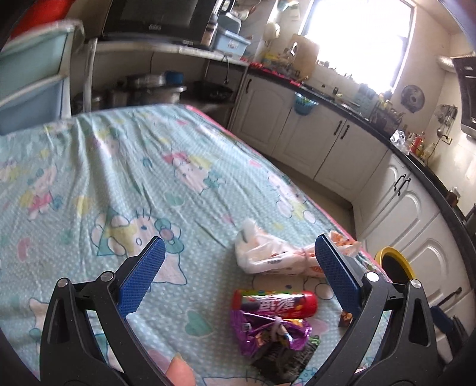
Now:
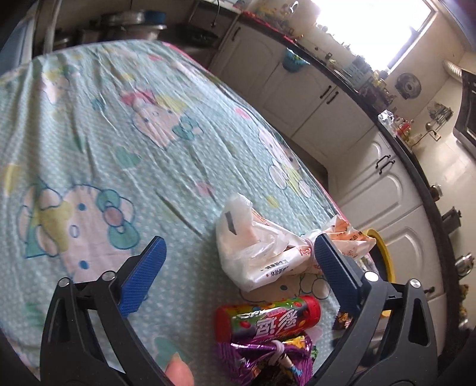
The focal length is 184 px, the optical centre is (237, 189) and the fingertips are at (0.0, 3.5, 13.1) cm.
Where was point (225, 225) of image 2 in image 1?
[240, 239]
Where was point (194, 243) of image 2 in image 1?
[220, 251]
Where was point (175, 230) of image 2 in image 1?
[208, 244]
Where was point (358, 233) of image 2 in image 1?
[345, 242]
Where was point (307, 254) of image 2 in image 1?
[301, 256]
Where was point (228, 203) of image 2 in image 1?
[241, 224]
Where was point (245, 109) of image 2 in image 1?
[258, 160]
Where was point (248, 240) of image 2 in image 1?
[254, 245]
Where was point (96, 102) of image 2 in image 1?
[145, 161]
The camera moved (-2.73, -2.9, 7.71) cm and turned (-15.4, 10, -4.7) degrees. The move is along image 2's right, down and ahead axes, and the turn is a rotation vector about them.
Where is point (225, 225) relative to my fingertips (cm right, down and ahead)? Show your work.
Same point in image 1: (240, 239)
Lens distortion: small
Without the rotation = (240, 239) rotated by (15.4, -10, 4.7) degrees = (206, 187)
Shift in y = 187 - 225 = -38 px
Pixels from centre = 187 - 189 = -2 px
Depth = (focal length * move down - pixels from centre * move ahead) / shift = (184 * (-2.9) - (-2) * 7.71) / (-38) = (-533.6 - (-15.42)) / (-38) = -518.18 / (-38) = 13.6 cm
Right of the camera: about -1.0 cm
Down from the camera: about 2.8 cm
From the fingertips = (right, down, depth) - fingertips = (-1.0, 2.8, 13.6) - (0.0, 3.5, 13.1) = (-1.0, -0.7, 0.5) cm
If I closed now, would that point be between the fingertips? maybe
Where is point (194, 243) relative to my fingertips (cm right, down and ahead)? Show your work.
Same point in image 1: (220, 251)
Lens distortion: small
Without the rotation = (220, 251) rotated by (15.4, -10, 4.7) degrees = (185, 198)
Shift in y = 198 - 243 = -45 px
Pixels from centre = 198 - 189 = 9 px
Depth = (focal length * move down - pixels from centre * move ahead) / shift = (184 * (-2.9) - 9 * 7.71) / (-45) = (-533.6 - 69.39) / (-45) = -602.99 / (-45) = 13.4 cm
Right of the camera: about -3.3 cm
Down from the camera: about 4.1 cm
From the fingertips = (right, down, depth) - fingertips = (-3.3, 4.1, 13.4) - (0.0, 3.5, 13.1) = (-3.3, 0.6, 0.3) cm
If I closed now, would that point be between the fingertips? maybe
